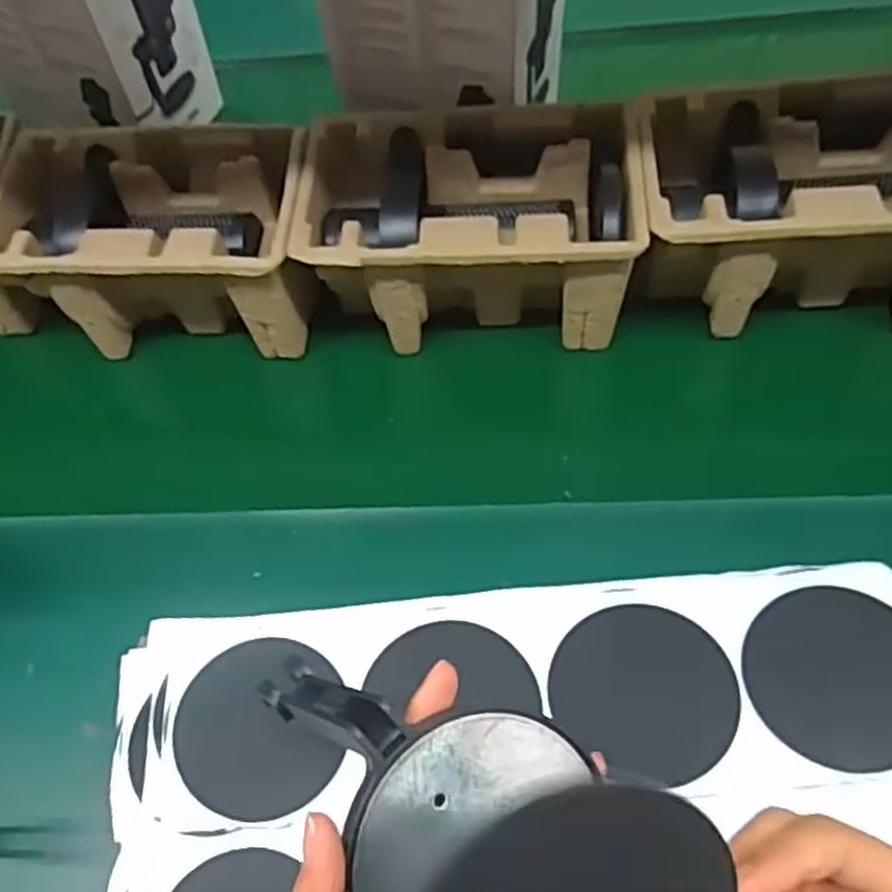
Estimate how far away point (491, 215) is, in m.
0.521
